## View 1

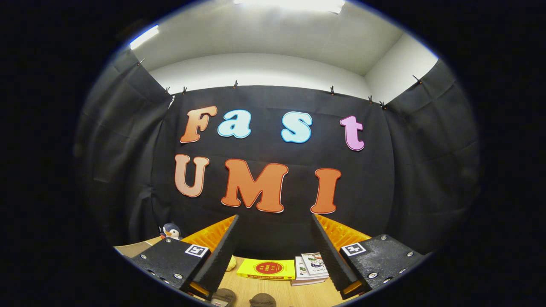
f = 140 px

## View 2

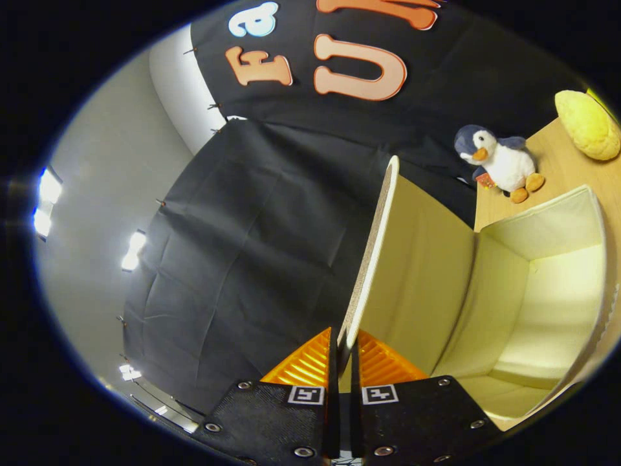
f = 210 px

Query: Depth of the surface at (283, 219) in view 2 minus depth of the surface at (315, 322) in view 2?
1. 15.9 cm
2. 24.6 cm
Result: 1
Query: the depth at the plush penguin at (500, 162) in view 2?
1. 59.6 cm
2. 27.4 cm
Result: 2
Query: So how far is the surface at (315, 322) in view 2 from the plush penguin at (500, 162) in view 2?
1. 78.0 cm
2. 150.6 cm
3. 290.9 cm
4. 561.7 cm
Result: 1
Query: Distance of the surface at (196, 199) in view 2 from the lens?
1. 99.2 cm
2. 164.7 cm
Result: 1
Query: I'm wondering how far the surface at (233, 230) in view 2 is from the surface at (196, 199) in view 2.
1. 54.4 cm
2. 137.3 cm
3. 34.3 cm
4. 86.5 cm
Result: 3
